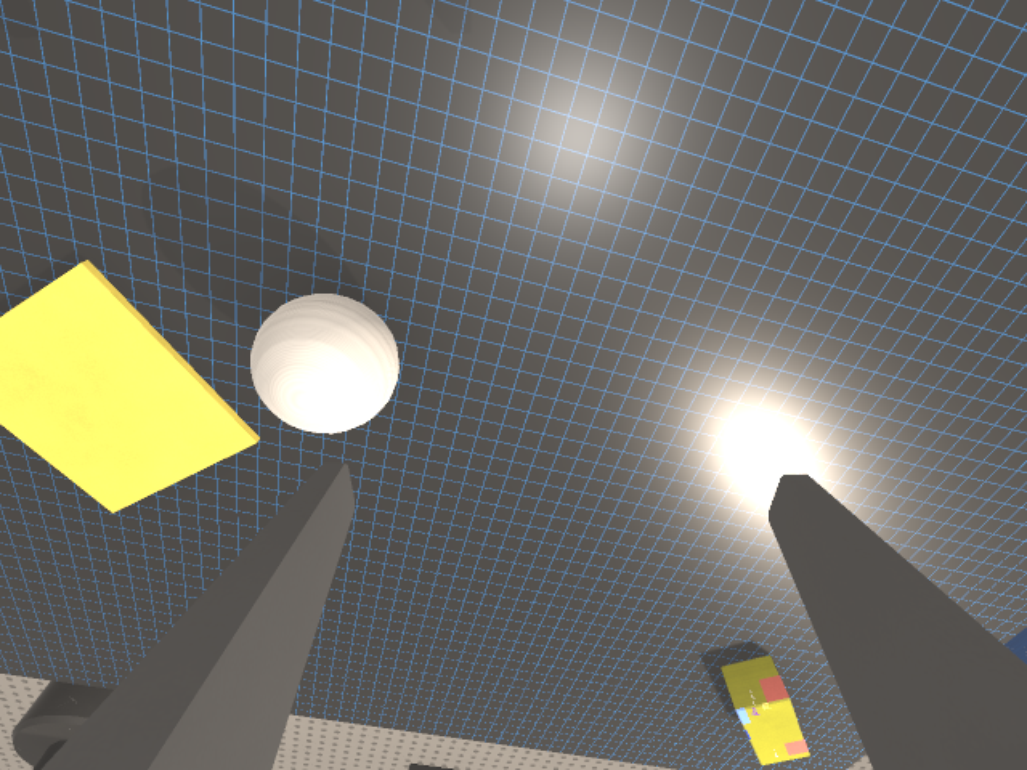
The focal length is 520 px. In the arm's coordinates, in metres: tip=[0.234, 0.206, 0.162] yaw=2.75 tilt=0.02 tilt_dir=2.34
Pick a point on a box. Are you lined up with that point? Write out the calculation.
Box: at (766, 709)
Going straight down, the gripper lands at: (545, 330)
Offset right in the image ≈ 0.128 m
Offset up in the image ≈ -0.214 m
Image right, in the arm's axes = (cos(yaw), sin(yaw)) = (cos(2.75), sin(2.75)) = (-0.924, 0.382)
Image up, in the arm's axes = (-sin(yaw), cos(yaw)) = (-0.382, -0.924)
Move = offset right × image right + offset up × image up = 0.128 × (-0.924, 0.382) + (-0.214) × (-0.382, -0.924) = (-0.037, 0.247) m
Goal = tip + move = (0.234, 0.206) + (-0.037, 0.247) = (0.197, 0.453) m
Distance to move = √((-0.037)² + 0.247²) = 0.250 m
Lined up (within 0.02 m)? 0.250 ≥ 0.02, so no
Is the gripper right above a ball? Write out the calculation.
Ball: at (324, 363)
Going straight down, the gripper lands at: (545, 330)
Offset right in the image ≈ -0.068 m
Offset up in the image ≈ 0.009 m (measured in the arm's xy plane; from this camera angle, the point appears below the landing spot)
Image right, in the arm's axes = (cos(yaw), sin(yaw)) = (cos(2.75), sin(2.75)) = (-0.924, 0.382)
Image up, in the arm's axes = (-sin(yaw), cos(yaw)) = (-0.382, -0.924)
Move = offset right × image right + offset up × image up = -0.068 × (-0.924, 0.382) + 0.009 × (-0.382, -0.924) = (0.059, -0.034) m
Goal = tip + move = (0.234, 0.206) + (0.059, -0.034) = (0.293, 0.172) m
Distance to move = √(0.059² + (-0.034)²) = 0.068 m
Lined up (within 0.02 m)? 0.068 ≥ 0.02, so no
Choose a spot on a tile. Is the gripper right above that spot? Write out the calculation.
Tile: at (108, 393)
Going straight down, the gripper lands at: (545, 330)
Offset right in the image ≈ -0.175 m
Offset up in the image ≈ -0.028 m
Image right, in the arm's axes = (cos(yaw), sin(yaw)) = (cos(2.75), sin(2.75)) = (-0.924, 0.382)
Image up, in the arm's axes = (-sin(yaw), cos(yaw)) = (-0.382, -0.924)
Move = offset right × image right + offset up × image up = -0.175 × (-0.924, 0.382) + (-0.028) × (-0.382, -0.924) = (0.172, -0.041) m
Goal = tip + move = (0.234, 0.206) + (0.172, -0.041) = (0.406, 0.165) m
Distance to move = √(0.172² + (-0.041)²) = 0.177 m
Lined up (within 0.02 m)? 0.177 ≥ 0.02, so no
